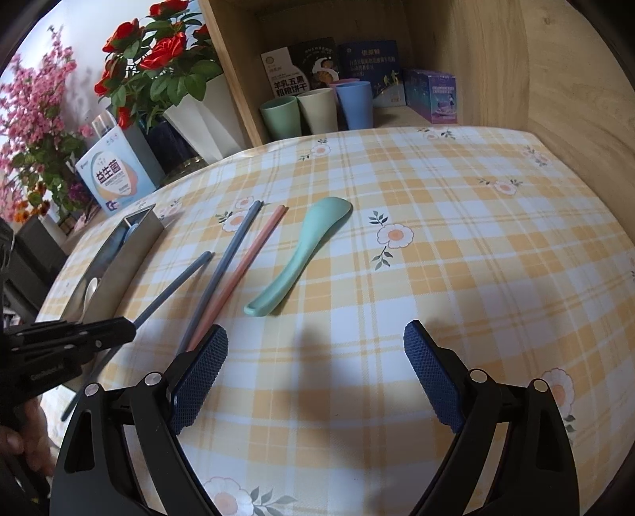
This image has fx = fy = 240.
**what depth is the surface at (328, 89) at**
The camera is 38.5 centimetres from the surface at (328, 89).

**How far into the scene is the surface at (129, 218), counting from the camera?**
That's 31.4 centimetres.

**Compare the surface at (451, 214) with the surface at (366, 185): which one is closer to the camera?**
The closer one is the surface at (451, 214).

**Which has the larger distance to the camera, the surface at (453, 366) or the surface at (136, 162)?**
The surface at (136, 162) is deeper.

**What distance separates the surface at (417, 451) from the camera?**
I'd say 8.8 centimetres.

